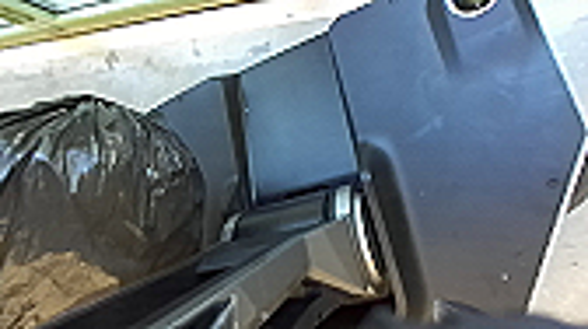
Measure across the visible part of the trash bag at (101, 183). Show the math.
Actual size ≈ 14.9 cm
Endpoints: (101, 99), (101, 267)
Size in the image = 267 - 99 = 168 px
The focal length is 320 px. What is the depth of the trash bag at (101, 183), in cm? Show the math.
Distance from the camera = focal length × actual size / size in the image = 320 × 14.9 / 168 = 28.4 cm
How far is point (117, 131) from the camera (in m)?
0.29
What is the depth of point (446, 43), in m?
0.39
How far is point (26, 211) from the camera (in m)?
0.24
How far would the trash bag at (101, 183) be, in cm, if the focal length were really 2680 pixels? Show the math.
Distance from the camera = focal length × actual size / size in the image = 2680 × 14.9 / 168 = 237.7 cm
